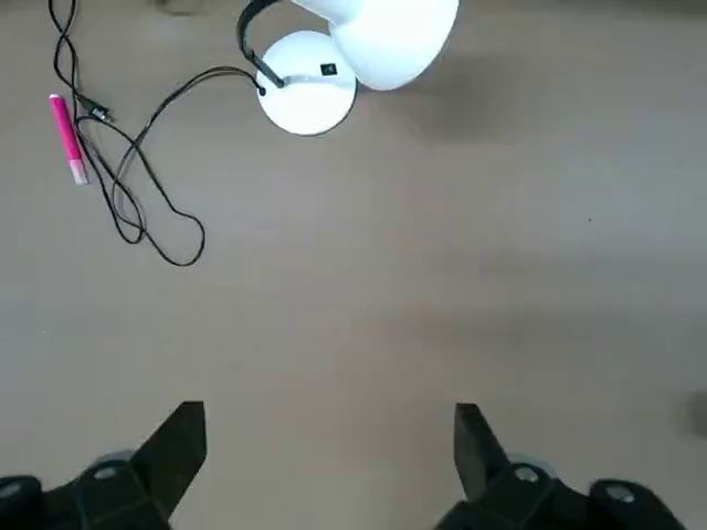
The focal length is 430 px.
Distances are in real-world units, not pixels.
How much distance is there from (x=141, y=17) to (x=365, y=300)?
517 mm

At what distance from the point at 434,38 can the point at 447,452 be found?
56.0 centimetres

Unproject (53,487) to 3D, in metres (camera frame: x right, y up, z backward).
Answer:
(-0.495, -0.355, -0.698)

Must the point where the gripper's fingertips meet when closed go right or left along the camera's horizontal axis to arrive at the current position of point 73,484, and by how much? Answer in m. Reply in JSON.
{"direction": "left", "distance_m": 0.058}

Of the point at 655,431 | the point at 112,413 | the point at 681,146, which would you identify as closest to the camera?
the point at 681,146

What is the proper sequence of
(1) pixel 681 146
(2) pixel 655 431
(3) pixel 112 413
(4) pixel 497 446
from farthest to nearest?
(3) pixel 112 413 > (2) pixel 655 431 > (1) pixel 681 146 > (4) pixel 497 446

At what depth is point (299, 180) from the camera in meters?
0.616

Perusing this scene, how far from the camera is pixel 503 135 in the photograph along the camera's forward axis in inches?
23.20

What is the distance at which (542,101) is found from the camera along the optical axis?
581 millimetres

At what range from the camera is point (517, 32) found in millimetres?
574

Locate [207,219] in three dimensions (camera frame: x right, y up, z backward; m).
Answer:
(-0.219, 0.077, -0.631)

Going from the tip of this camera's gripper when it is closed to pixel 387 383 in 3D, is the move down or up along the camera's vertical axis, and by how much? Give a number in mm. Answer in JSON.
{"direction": "down", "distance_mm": 117}

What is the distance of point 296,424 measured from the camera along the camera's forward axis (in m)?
0.656

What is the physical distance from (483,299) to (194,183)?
1.483ft

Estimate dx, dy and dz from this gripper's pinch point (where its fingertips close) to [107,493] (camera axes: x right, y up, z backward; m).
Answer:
(-0.044, 0.004, 0.067)

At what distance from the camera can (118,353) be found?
0.665m

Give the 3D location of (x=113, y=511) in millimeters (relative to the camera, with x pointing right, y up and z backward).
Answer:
(-44, -44, -77)

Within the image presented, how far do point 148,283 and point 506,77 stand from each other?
1.955 ft

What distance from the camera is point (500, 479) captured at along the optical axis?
0.095 m

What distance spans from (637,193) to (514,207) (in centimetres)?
16.8

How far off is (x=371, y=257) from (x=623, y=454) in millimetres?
470

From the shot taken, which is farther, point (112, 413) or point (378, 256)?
point (112, 413)

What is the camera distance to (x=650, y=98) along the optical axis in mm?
570

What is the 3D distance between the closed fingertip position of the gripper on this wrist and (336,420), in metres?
0.525

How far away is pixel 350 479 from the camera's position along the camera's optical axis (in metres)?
0.660

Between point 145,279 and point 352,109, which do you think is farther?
point 145,279

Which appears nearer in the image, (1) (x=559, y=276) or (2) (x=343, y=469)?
(1) (x=559, y=276)
